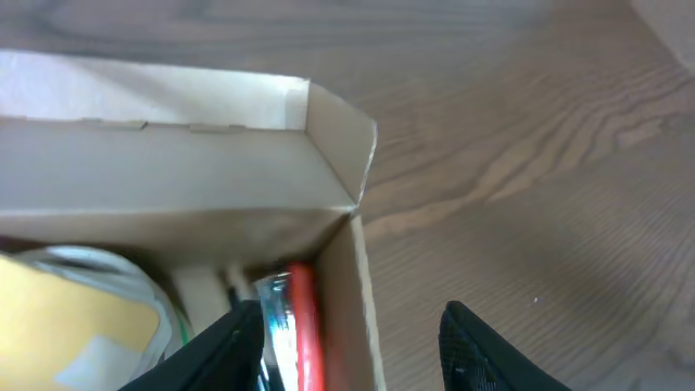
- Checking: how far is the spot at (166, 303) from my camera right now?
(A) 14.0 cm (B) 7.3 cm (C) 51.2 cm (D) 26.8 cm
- (A)
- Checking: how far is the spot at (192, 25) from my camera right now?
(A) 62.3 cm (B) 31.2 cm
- (B)
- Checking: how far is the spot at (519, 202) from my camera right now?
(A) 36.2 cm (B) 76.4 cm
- (A)
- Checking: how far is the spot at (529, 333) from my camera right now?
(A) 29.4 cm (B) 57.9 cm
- (A)
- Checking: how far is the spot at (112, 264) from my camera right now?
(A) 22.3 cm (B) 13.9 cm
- (B)
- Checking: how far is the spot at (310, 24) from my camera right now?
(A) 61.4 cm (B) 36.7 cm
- (B)
